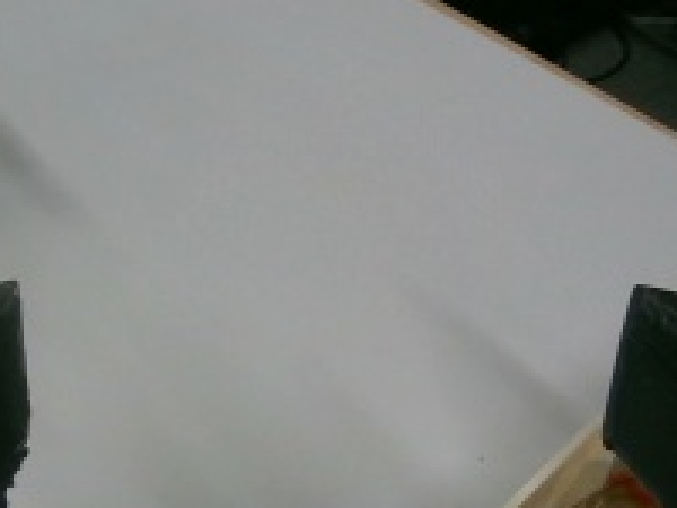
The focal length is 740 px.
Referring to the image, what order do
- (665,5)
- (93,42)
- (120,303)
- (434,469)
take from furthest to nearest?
1. (665,5)
2. (93,42)
3. (120,303)
4. (434,469)

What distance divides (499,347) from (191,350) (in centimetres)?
13.8

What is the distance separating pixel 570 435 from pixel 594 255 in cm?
11.5

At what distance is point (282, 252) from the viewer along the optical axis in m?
0.36

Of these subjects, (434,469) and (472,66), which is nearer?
(434,469)

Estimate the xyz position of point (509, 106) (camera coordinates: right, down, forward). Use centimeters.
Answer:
(10.4, -9.1, 48.3)

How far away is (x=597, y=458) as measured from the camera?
248 mm

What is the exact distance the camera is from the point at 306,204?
0.39 meters

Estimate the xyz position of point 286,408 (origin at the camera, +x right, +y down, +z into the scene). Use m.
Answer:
(-0.022, 0.064, 0.301)

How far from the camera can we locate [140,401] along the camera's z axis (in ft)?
0.96

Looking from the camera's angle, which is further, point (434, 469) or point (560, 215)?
point (560, 215)

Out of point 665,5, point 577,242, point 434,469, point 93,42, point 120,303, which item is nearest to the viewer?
point 434,469

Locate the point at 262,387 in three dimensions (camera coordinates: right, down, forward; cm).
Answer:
(-3.3, 5.6, 30.7)

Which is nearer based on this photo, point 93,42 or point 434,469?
point 434,469

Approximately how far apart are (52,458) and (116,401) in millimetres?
35

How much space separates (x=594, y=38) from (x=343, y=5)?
1479 mm

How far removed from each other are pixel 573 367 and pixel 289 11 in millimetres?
329

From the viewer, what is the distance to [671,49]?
1875mm

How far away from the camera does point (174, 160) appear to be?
404 millimetres

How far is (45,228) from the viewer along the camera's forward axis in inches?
13.90

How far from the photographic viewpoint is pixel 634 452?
0.309ft

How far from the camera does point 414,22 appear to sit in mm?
546

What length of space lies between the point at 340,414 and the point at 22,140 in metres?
0.24
